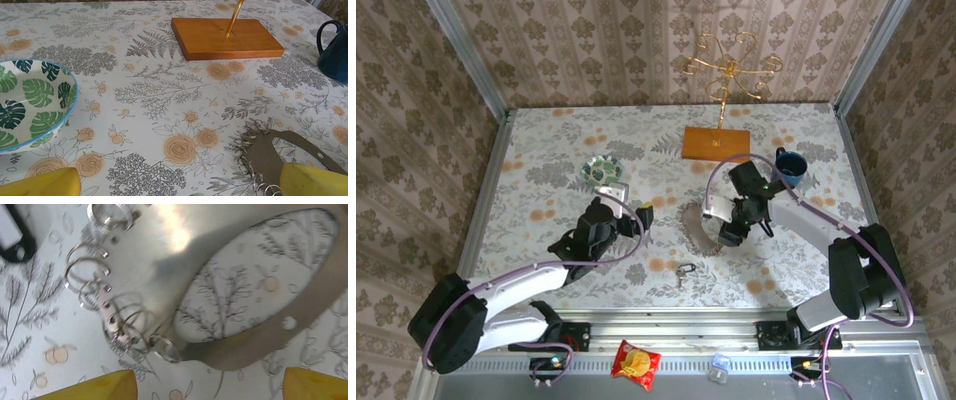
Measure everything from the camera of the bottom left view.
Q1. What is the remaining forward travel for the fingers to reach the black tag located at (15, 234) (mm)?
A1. about 69 millimeters

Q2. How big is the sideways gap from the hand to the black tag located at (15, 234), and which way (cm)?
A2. 10.8 centimeters left

